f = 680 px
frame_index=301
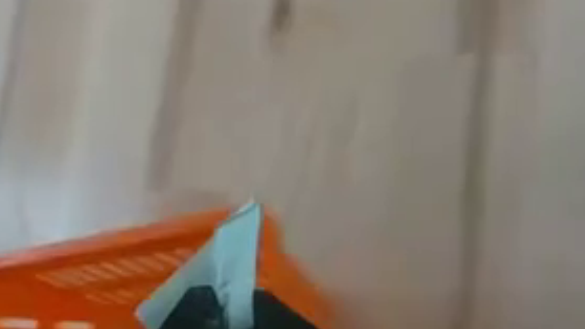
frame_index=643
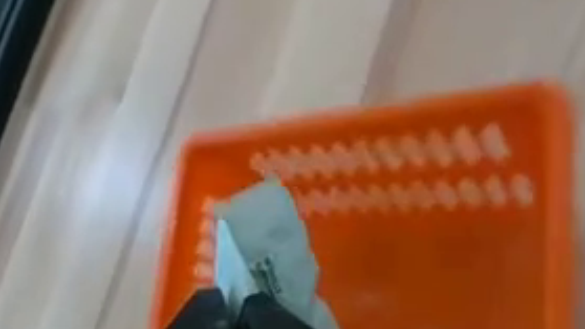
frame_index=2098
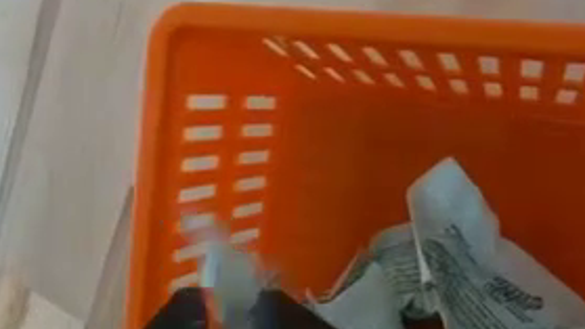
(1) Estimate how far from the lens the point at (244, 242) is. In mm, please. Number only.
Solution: 180
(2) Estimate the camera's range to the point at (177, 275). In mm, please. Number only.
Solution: 155
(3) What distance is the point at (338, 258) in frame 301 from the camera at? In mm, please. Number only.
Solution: 214
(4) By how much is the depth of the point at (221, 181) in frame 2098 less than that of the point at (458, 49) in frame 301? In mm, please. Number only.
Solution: 51
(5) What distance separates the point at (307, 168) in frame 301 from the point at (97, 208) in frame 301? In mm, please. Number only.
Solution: 90
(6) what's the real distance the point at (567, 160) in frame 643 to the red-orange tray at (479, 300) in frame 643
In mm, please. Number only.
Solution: 66
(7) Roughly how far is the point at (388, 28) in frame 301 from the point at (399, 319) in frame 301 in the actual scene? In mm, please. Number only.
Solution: 91
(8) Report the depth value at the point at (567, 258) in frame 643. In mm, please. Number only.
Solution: 149
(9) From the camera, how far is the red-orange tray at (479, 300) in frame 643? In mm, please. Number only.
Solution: 207
